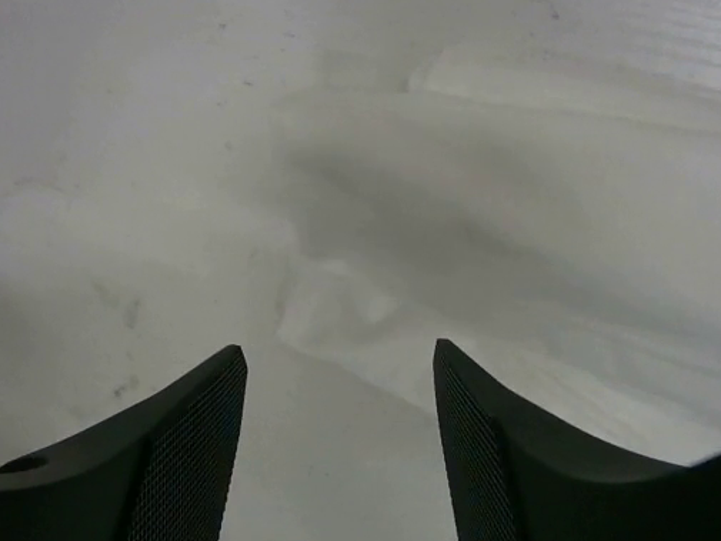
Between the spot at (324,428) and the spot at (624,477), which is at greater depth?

the spot at (324,428)

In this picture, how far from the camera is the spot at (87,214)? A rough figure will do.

275mm

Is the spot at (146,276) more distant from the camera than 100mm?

yep

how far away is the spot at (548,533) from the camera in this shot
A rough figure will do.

61mm

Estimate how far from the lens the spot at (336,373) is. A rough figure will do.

236mm

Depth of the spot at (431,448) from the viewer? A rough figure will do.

225mm

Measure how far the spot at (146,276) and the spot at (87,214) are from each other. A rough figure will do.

44mm

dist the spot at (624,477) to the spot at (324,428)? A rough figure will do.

195mm

